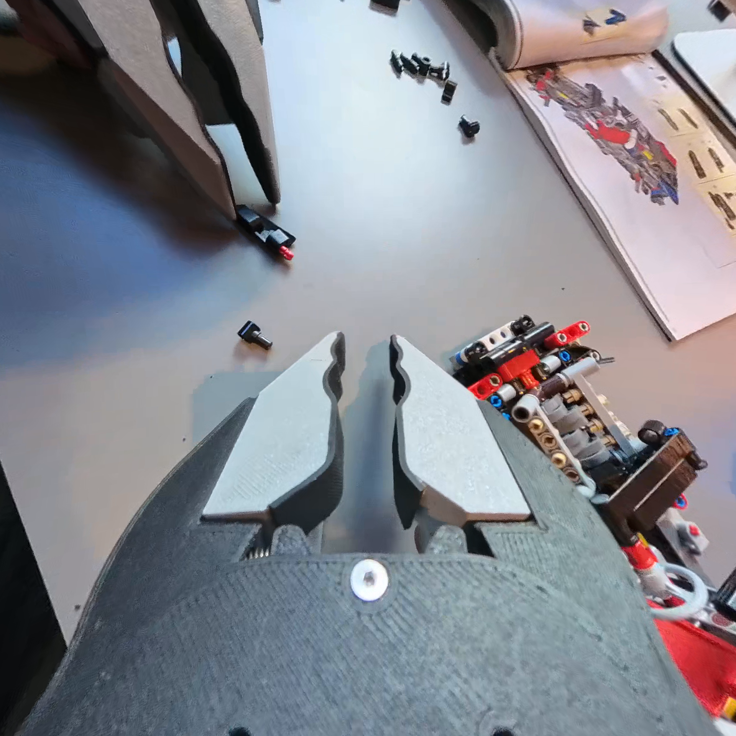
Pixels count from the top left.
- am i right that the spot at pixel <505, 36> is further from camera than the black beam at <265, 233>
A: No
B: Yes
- B: Yes
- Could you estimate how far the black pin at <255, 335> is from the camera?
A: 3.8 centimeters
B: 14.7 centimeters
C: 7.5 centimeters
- B: 14.7 centimeters
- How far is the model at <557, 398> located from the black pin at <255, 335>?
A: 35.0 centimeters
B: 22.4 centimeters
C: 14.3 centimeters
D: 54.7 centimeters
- C: 14.3 centimeters
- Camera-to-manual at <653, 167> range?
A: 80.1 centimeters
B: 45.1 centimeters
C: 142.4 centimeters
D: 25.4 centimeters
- D: 25.4 centimeters
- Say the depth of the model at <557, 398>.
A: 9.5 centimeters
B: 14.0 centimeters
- B: 14.0 centimeters
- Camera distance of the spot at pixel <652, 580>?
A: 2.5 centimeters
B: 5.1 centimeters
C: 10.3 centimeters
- C: 10.3 centimeters
